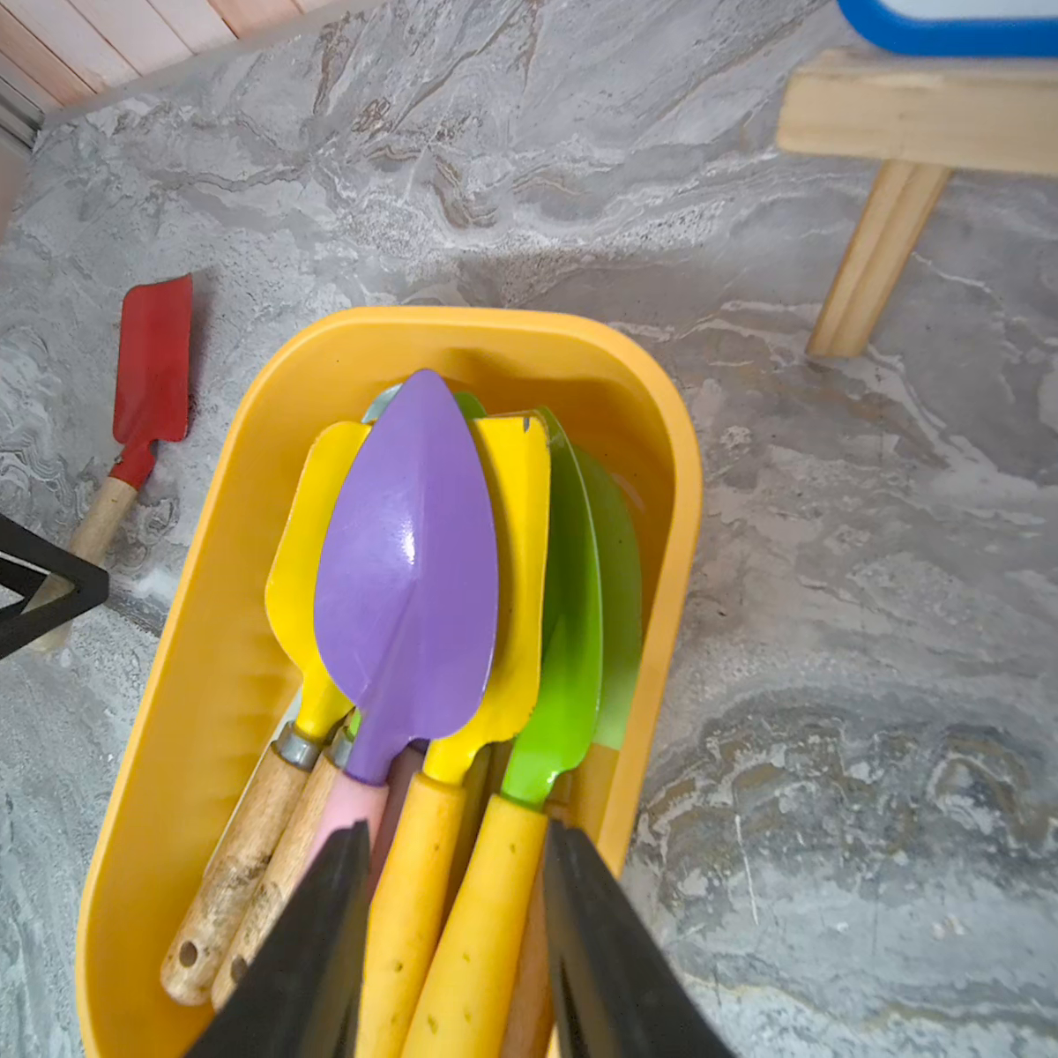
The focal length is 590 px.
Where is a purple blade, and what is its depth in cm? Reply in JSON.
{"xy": [404, 597], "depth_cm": 17.6}
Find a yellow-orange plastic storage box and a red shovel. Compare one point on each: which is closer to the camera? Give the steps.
Yellow-orange plastic storage box: at (522, 358), depth: about 18.2 cm
Red shovel: at (152, 387), depth: about 34.3 cm
Depths: 18.2 < 34.3
Answer: yellow-orange plastic storage box
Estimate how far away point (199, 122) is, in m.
0.40
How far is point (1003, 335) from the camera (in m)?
0.17
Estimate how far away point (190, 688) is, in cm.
21.7
